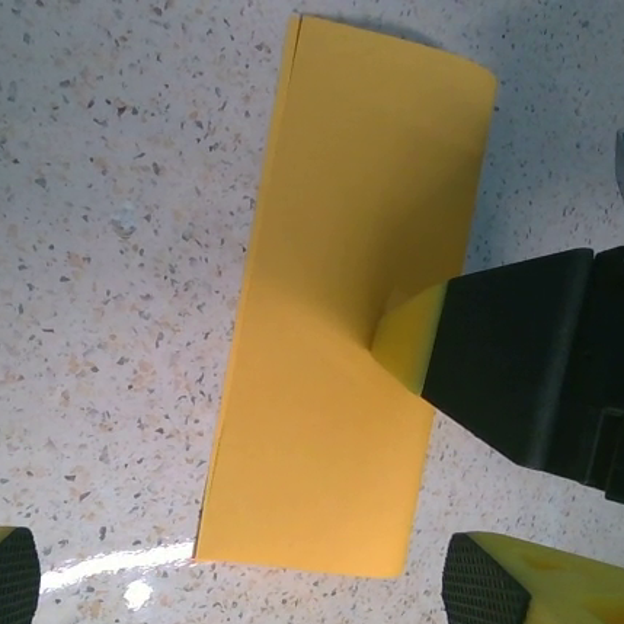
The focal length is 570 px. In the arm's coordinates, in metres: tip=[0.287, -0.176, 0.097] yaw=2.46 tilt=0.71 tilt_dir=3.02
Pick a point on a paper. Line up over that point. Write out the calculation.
Paper: at (380, 120)
Where the gripper would land: (65, 437)
Error right in the image ≈ 0.123 m
Error up in the image ≈ 0.106 m
Image right, in the arm's axes = (cos(yaw), sin(yaw)) = (cos(2.46), sin(2.46)) = (-0.777, 0.630)
Image up, in the arm's axes = (-sin(yaw), cos(yaw)) = (-0.630, -0.777)
Move = error right * image right + error up * image up = 0.123 * (-0.777, 0.630) + 0.106 * (-0.630, -0.777) = (-0.162, -0.005) m
Target = tip + move = (0.287, -0.176) + (-0.162, -0.005) = (0.125, -0.181) m
Length of the move = sqrt((-0.162)^2 + (-0.005)^2) = 0.162 m
Lined up before the move (within 0.02 m)? 0.162 >= 0.02, so no
